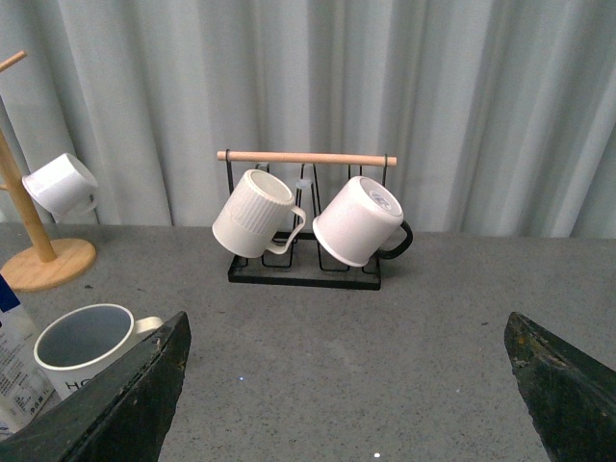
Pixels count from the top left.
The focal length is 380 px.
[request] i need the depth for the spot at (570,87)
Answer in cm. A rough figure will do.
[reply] I'd estimate 58 cm.
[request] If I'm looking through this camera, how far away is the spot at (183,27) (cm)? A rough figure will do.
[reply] It's about 54 cm away.
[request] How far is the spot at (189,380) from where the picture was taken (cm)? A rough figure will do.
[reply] The camera is 42 cm from the spot at (189,380).
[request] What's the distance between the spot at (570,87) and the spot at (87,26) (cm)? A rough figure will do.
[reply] About 72 cm, straight-line.
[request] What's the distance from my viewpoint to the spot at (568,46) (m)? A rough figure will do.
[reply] Somewhere near 0.54 m.
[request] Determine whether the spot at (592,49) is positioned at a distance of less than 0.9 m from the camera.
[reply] Yes
